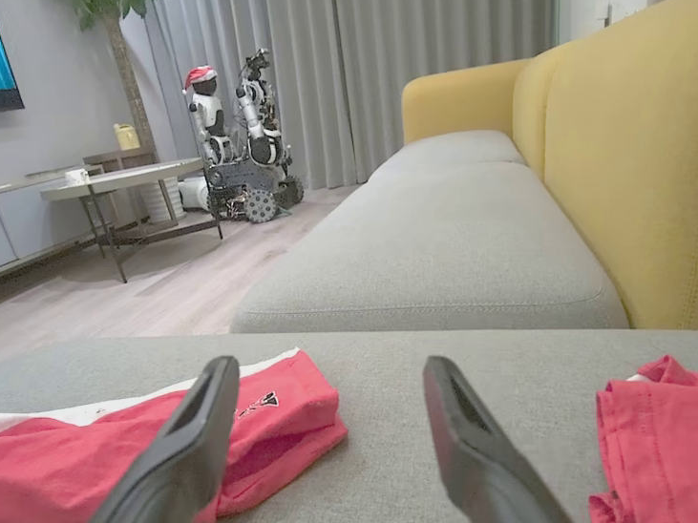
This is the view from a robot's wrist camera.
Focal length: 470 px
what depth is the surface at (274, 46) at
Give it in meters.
The camera sees the surface at (274, 46) at a depth of 3.70 meters.
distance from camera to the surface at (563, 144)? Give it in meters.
The depth at the surface at (563, 144) is 1.16 meters.
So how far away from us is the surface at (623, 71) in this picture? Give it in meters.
In camera coordinates, the surface at (623, 71) has a depth of 0.74 meters.
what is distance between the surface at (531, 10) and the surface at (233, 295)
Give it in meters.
The surface at (531, 10) and the surface at (233, 295) sit about 2.80 meters from each other.
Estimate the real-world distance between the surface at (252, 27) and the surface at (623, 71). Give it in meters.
A string stretched from the surface at (252, 27) to the surface at (623, 71) would measure 3.46 meters.
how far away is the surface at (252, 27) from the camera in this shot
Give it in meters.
The distance between the lens and the surface at (252, 27) is 3.70 meters.
